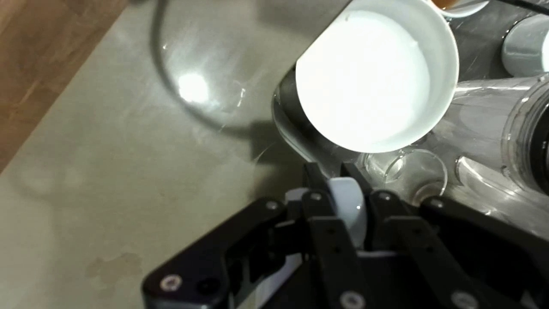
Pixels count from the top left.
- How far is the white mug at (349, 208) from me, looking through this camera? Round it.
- That's 5 inches.
